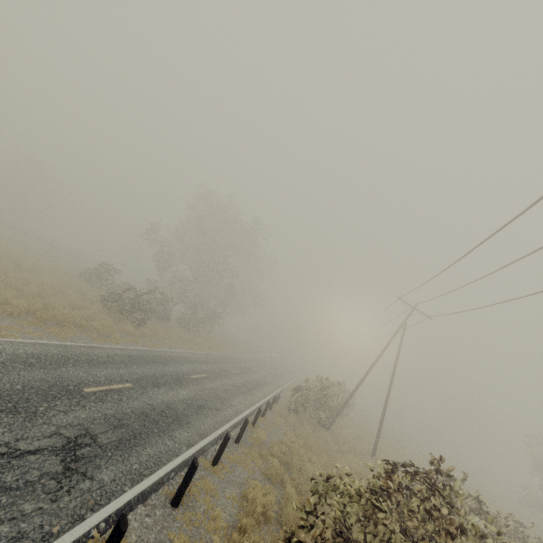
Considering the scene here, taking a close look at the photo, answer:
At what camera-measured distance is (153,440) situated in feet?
26.0

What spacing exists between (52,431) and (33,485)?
1588 mm

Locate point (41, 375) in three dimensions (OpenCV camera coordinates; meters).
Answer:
(-6.85, 3.09, 8.08)

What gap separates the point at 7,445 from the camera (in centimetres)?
527

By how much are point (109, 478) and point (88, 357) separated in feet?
21.6

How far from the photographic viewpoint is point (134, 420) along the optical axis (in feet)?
27.4

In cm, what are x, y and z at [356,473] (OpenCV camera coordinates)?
(468, 1105, 1489)

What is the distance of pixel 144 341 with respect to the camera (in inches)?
741

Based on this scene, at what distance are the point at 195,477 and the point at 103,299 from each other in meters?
19.1

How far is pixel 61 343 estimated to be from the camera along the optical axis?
1126cm

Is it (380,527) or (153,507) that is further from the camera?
(153,507)

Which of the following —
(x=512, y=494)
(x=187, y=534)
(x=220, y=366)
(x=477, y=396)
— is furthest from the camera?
(x=477, y=396)

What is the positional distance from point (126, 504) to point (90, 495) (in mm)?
751

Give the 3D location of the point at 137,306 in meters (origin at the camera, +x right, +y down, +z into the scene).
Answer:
(-10.47, 2.74, 21.14)

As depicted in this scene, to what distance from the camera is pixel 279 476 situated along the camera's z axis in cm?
957

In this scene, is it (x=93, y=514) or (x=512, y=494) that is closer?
(x=93, y=514)

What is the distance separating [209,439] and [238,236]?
30.4m

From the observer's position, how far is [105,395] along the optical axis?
28.9 ft

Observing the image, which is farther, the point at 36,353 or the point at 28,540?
the point at 36,353

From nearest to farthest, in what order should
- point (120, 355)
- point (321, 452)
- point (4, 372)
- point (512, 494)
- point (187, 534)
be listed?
point (187, 534), point (4, 372), point (120, 355), point (321, 452), point (512, 494)

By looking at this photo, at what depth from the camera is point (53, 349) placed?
33.4 ft
